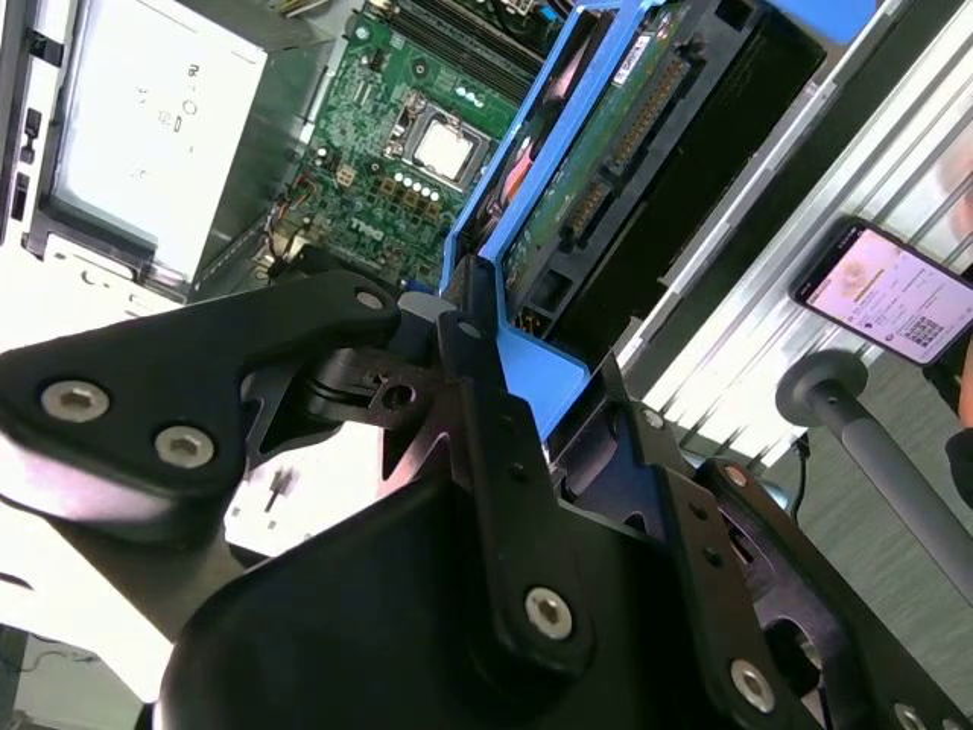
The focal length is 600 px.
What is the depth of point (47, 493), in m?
0.06
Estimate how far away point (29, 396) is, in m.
0.06
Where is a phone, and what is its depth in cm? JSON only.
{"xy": [876, 288], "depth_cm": 49.1}
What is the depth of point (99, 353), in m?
0.07
